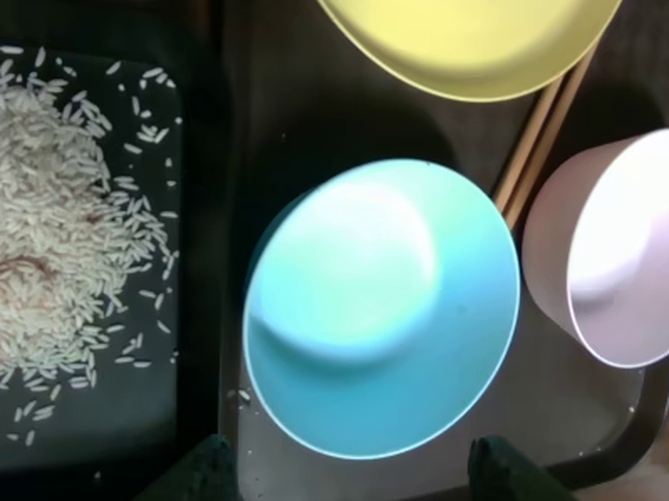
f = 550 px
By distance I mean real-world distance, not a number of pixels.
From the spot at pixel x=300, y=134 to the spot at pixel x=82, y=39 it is 8.5 cm.
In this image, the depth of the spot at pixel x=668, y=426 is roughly 38.0 cm.
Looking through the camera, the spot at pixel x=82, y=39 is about 18.7 cm away.
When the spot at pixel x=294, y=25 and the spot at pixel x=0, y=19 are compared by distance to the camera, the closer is the spot at pixel x=0, y=19.
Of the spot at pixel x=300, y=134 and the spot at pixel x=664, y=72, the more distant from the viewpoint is the spot at pixel x=664, y=72.
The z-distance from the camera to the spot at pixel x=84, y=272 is 20.5 cm.
